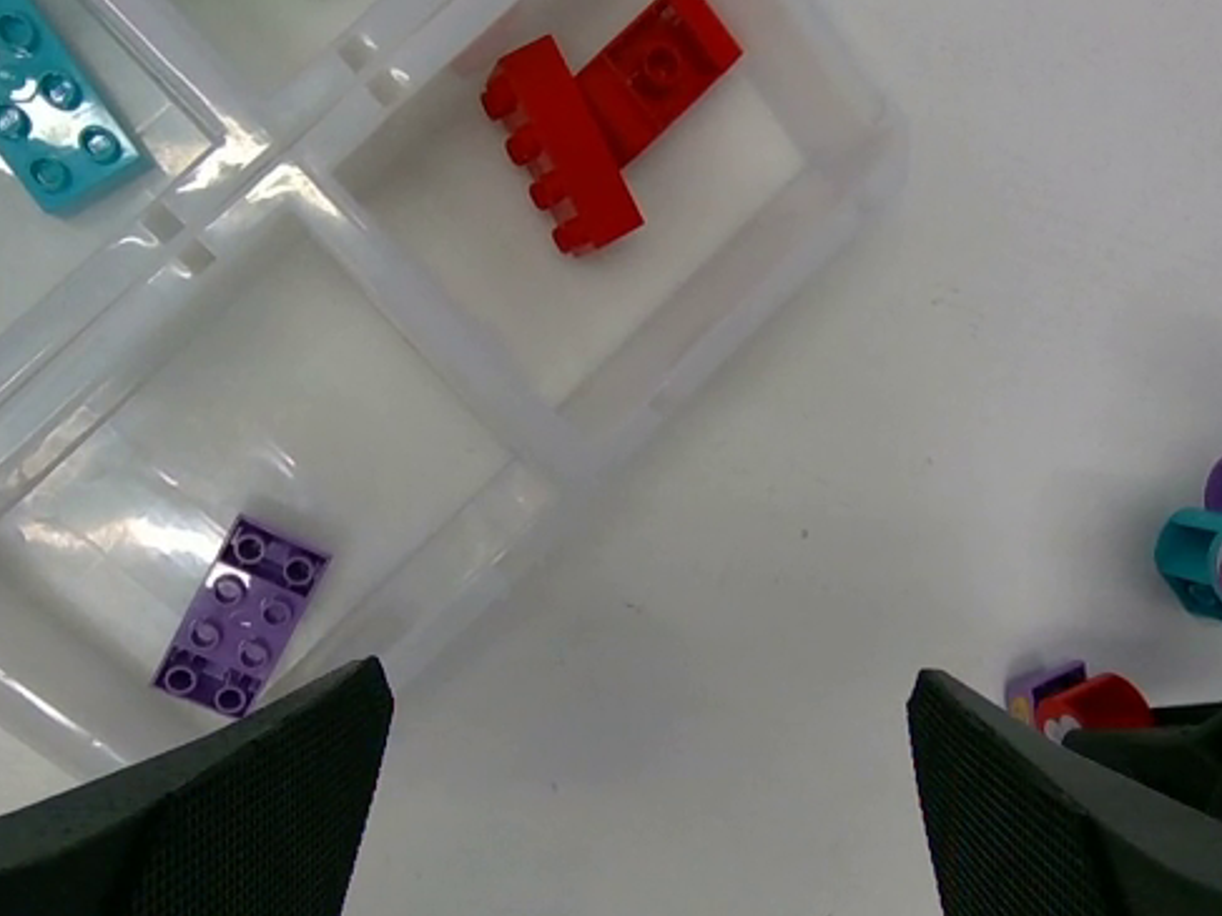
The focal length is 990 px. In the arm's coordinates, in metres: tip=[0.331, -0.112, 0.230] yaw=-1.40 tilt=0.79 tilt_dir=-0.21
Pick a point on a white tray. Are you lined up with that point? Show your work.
White tray: pixel (550, 470)
Where the gripper would land if lowered straight down: (494, 548)
Gap right in the picture: about 0.015 m
Gap up in the picture: about 0.023 m
Picture right, in the arm's axes = (cos(yaw), sin(yaw)) = (cos(-1.40), sin(-1.40)) = (0.170, -0.985)
Picture up, in the arm's axes = (-sin(yaw), cos(yaw)) = (0.985, 0.170)
Move = gap right * picture right + gap up * picture up = 0.015 * (0.170, -0.985) + 0.023 * (0.985, 0.170) = (0.025, -0.011) m
Goal = tip + move = (0.331, -0.112) + (0.025, -0.011) = (0.356, -0.123) m
Distance to move = sqrt(0.025^2 + (-0.011)^2) = 0.027 m
Lined up (within 0.02 m)? 0.027 >= 0.02, so no
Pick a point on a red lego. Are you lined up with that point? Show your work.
Red lego: pixel (613, 111)
Where the gripper would land if lowered straight down: (494, 548)
Gap right in the picture: about 0.049 m
Gap up in the picture: about 0.137 m
Picture right, in the arm's axes = (cos(yaw), sin(yaw)) = (cos(-1.40), sin(-1.40)) = (0.170, -0.985)
Picture up, in the arm's axes = (-sin(yaw), cos(yaw)) = (0.985, 0.170)
Move = gap right * picture right + gap up * picture up = 0.049 * (0.170, -0.985) + 0.137 * (0.985, 0.170) = (0.143, -0.025) m
Goal = tip + move = (0.331, -0.112) + (0.143, -0.025) = (0.474, -0.137) m
Distance to move = sqrt(0.143^2 + (-0.025)^2) = 0.145 m
Lined up (within 0.02 m)? 0.145 >= 0.02, so no
